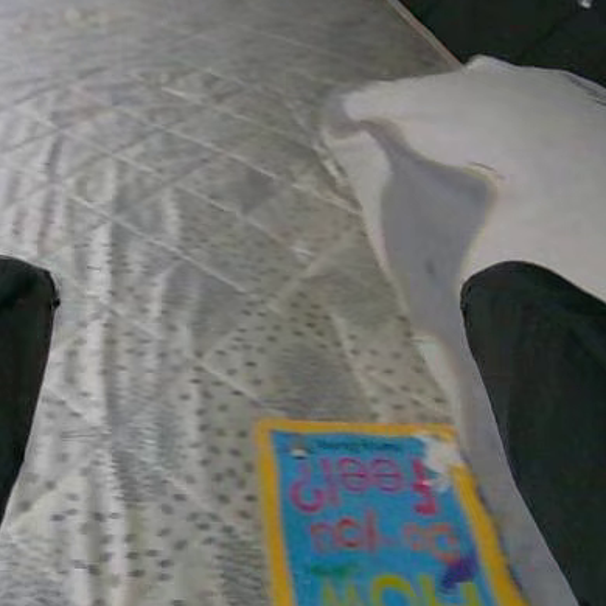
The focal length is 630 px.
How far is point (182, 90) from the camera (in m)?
0.940
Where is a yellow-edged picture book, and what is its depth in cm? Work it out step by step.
Position in the image: (383, 529)
Opposite edges: (264, 520), (490, 520)
Size in the image = 490 - 264 = 226 px
Actual size ≈ 16.2 cm
Distance = focal length × actual size / size in the image = 630 × 16.2 / 226 = 45.2 cm
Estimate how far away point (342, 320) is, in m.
0.601
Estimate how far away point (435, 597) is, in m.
0.408
